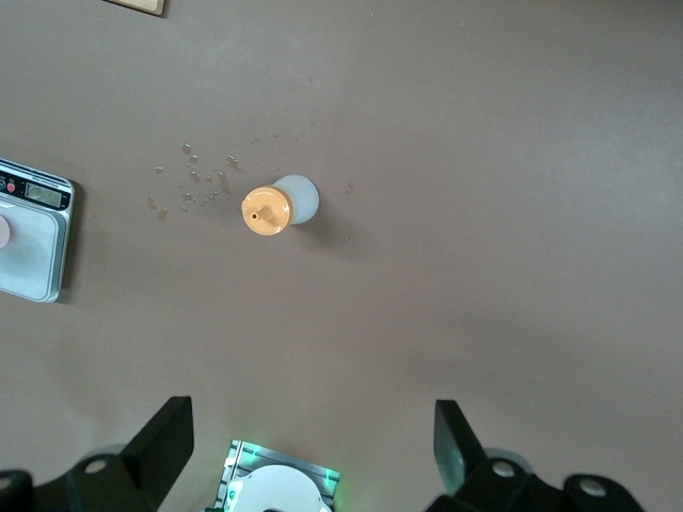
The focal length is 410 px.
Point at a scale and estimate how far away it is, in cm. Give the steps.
Pixel: (36, 197)
Opposite edges: (37, 170), (37, 301)
Size in pixels = 301 − 170 = 131 px
Real size ≈ 20.1 cm
Distance = focal length × real size ÷ size in pixels = 410 × 20.1 ÷ 131 = 62.9 cm
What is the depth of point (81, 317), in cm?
67.6
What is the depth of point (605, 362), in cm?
62.0
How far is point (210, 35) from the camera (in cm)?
56.4
